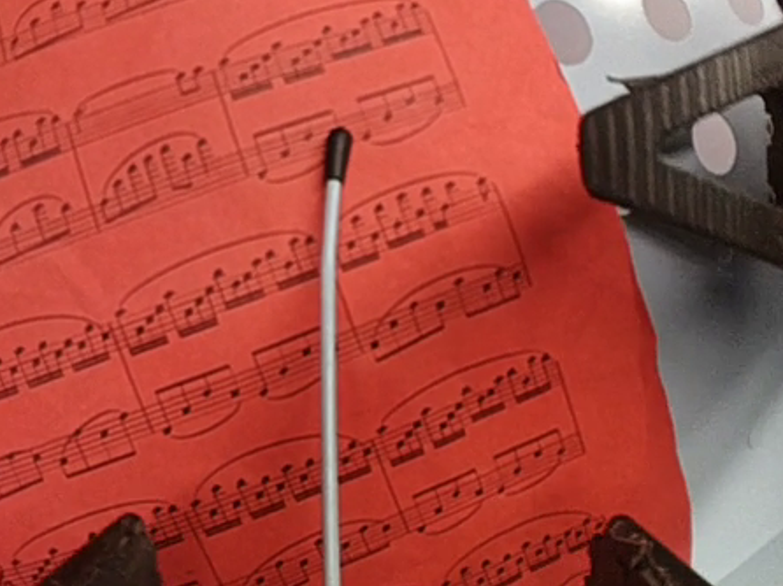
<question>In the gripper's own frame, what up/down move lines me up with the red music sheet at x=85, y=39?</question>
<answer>8.1 cm up</answer>
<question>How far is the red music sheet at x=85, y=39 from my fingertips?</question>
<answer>about 12.5 cm</answer>
